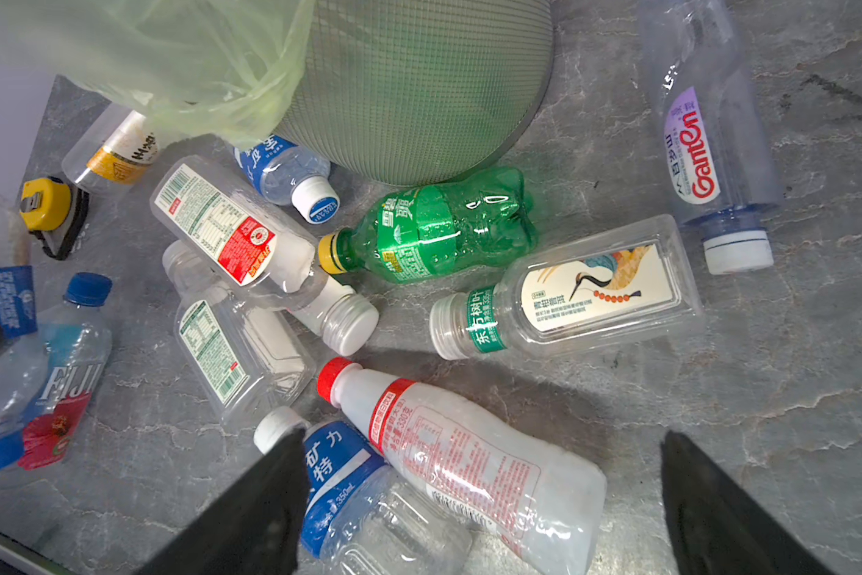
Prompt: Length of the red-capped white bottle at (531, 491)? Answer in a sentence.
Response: That's around 0.201 m.

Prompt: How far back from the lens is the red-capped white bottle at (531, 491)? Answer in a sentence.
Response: I'd estimate 0.213 m.

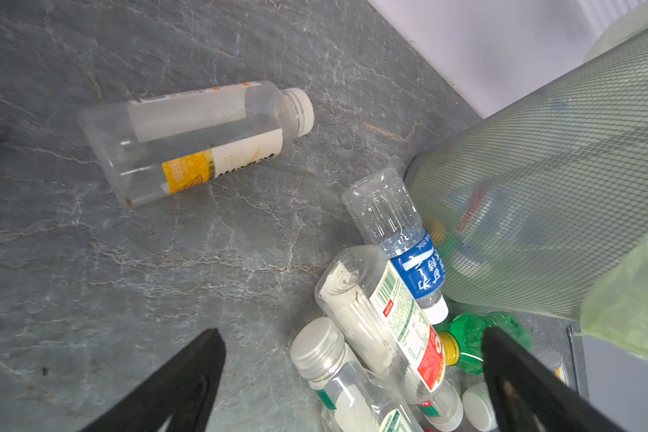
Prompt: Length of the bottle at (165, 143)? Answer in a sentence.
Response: That's around 0.147 m.

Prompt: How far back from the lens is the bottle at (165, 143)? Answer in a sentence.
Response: I'd estimate 0.155 m.

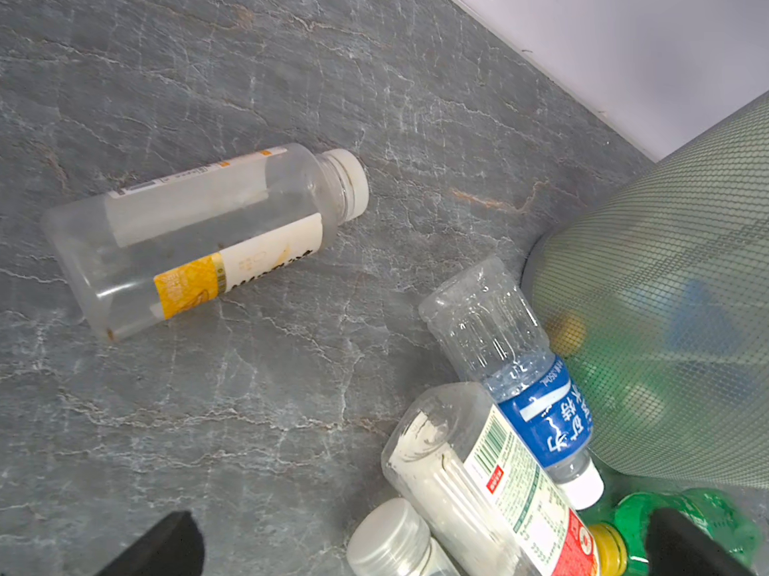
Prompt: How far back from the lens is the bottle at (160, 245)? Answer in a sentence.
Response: I'd estimate 0.189 m.

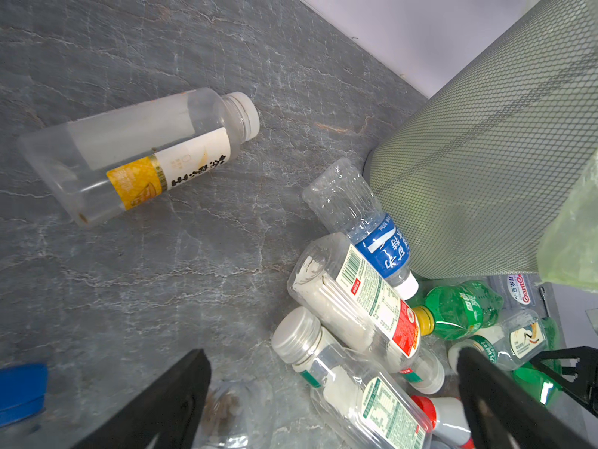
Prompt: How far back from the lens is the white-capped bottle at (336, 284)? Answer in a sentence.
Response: I'd estimate 0.200 m.

